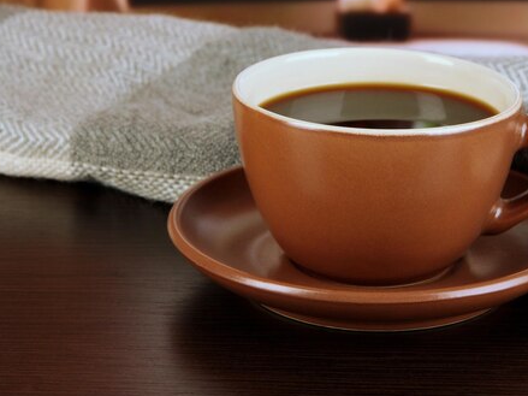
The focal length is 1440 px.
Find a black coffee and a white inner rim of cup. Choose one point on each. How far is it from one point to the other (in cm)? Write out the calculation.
Black coffee: pixel (379, 106), depth ~ 53.8 cm
White inner rim of cup: pixel (375, 71), depth ~ 55.2 cm
Gap in the image plane ~ 1.4 cm
Depth gap = 55.2 - 53.8 = 1.4 cm
Distance = sqrt(gap in the image plane**2 + depth gap**2) = sqrt(1.4**2 + 1.4**2) = 2.0 cm
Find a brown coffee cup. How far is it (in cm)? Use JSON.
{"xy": [387, 169], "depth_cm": 47.1}
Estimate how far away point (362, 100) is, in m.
0.539
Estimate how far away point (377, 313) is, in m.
0.467
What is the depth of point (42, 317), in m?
0.502
